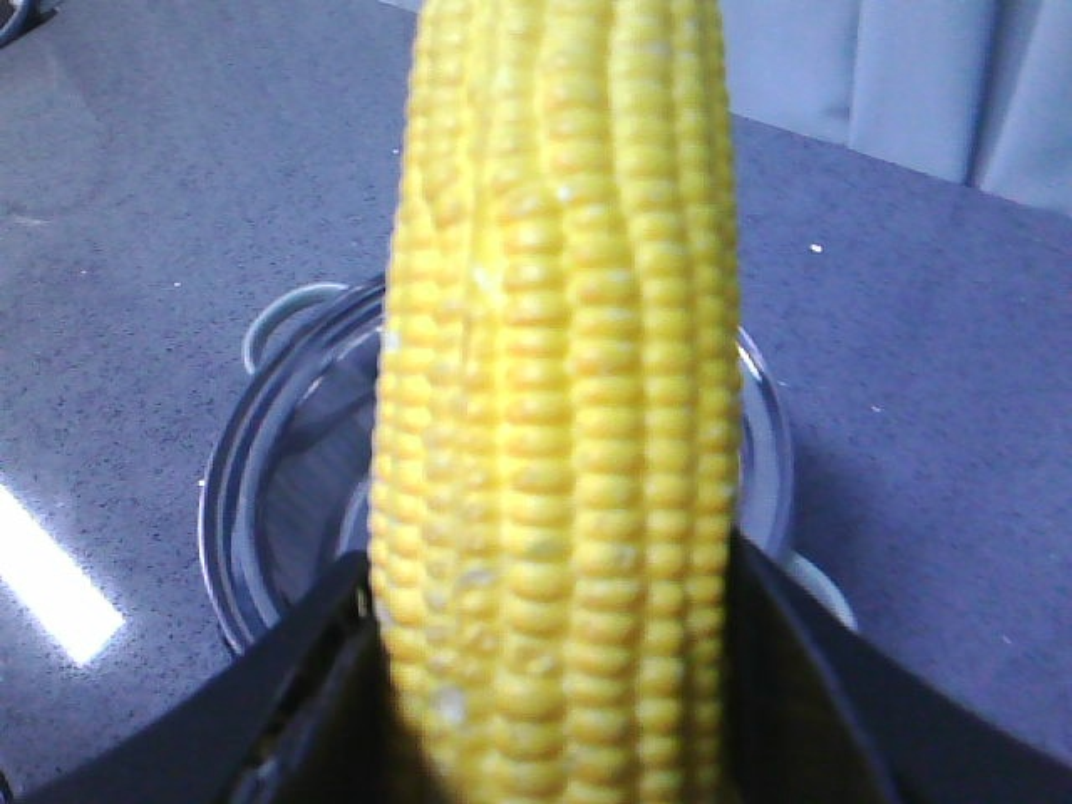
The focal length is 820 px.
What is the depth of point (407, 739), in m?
0.08
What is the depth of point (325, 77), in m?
0.79
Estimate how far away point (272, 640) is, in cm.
8.9
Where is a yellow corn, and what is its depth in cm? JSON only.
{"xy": [561, 335], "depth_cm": 9.3}
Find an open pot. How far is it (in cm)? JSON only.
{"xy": [270, 486], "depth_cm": 35.9}
